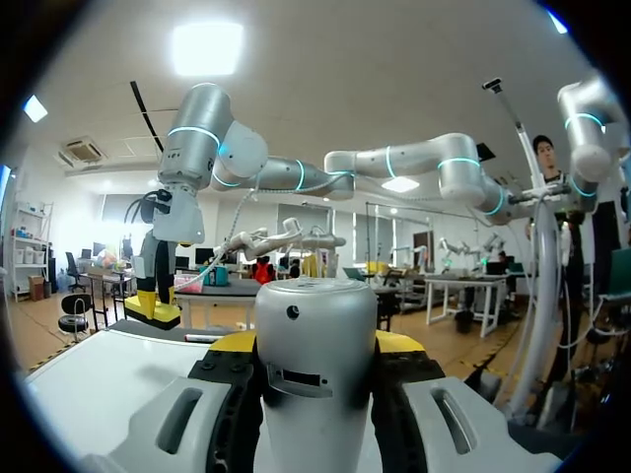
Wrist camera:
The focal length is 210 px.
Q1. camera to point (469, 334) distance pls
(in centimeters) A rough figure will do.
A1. 212 centimeters.

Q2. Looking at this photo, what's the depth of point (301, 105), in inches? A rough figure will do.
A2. 77 inches.

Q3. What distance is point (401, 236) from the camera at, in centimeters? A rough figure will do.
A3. 499 centimeters.

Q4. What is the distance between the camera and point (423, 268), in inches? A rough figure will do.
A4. 187 inches.

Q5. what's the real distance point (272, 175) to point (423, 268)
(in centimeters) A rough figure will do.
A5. 510 centimeters.

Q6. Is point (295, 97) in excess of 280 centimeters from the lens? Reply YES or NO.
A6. NO.

